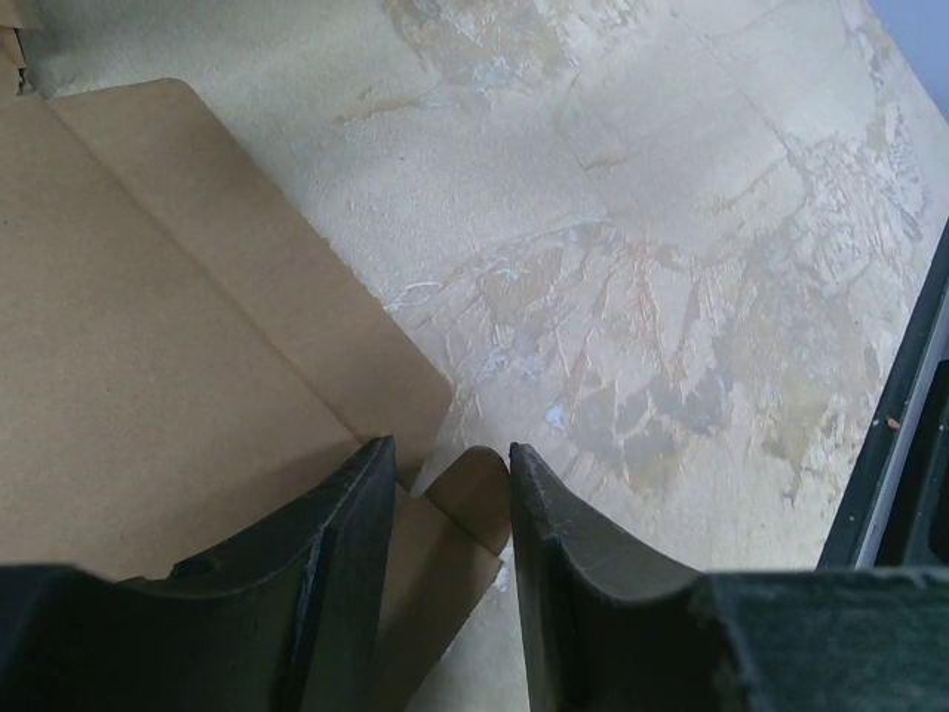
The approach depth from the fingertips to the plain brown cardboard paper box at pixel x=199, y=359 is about 1.1 centimetres.
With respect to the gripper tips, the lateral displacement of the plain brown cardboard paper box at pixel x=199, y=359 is 5.9 centimetres left.
